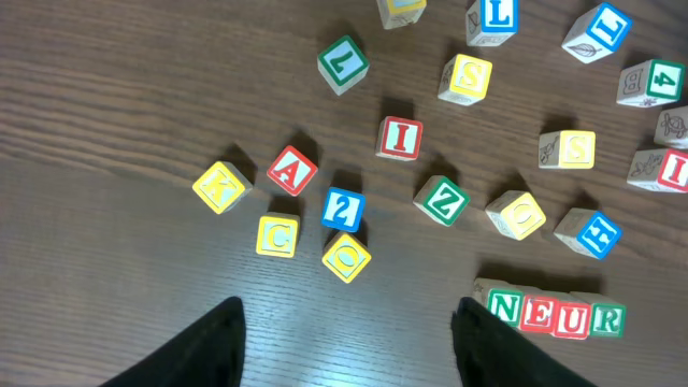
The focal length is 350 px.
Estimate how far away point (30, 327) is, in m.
0.294
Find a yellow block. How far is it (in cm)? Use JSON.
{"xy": [347, 257], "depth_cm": 27.6}
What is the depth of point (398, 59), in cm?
30.0
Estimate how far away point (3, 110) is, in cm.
28.4
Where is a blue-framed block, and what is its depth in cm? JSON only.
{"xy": [330, 224], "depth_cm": 27.4}
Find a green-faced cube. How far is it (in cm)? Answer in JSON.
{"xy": [342, 62], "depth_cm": 26.8}
